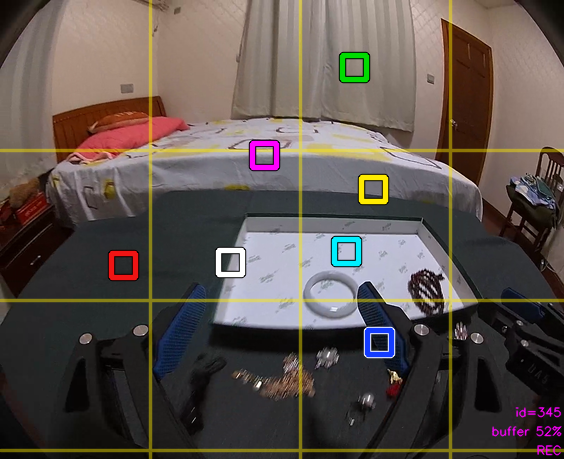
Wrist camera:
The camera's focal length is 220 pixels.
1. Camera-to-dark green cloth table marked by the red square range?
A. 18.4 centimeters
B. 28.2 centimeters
B. 28.2 centimeters
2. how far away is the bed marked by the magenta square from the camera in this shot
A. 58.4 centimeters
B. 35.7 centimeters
A. 58.4 centimeters
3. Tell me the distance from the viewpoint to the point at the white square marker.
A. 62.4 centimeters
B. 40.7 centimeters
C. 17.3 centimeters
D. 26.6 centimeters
D. 26.6 centimeters
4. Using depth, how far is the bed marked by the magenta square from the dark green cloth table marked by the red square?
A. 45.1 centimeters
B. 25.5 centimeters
A. 45.1 centimeters
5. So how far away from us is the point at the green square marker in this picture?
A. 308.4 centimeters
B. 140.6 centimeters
B. 140.6 centimeters
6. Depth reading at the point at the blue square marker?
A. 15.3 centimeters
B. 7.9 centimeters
B. 7.9 centimeters
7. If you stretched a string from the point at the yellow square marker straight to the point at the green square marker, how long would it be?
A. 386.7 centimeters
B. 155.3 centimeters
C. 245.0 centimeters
B. 155.3 centimeters
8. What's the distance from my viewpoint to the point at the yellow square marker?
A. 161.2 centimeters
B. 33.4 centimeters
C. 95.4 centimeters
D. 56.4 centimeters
D. 56.4 centimeters
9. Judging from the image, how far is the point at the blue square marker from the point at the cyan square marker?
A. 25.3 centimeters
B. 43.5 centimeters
A. 25.3 centimeters
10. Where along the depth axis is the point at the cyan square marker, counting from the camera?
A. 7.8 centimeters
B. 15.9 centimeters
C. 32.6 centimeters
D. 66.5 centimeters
C. 32.6 centimeters
